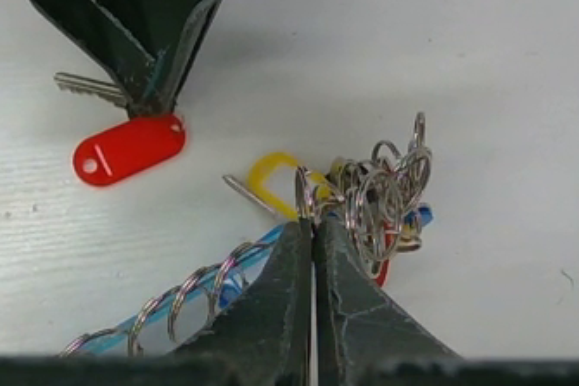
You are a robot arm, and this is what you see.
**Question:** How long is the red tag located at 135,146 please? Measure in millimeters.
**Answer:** 47 mm

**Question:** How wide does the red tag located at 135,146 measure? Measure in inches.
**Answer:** 0.9 in

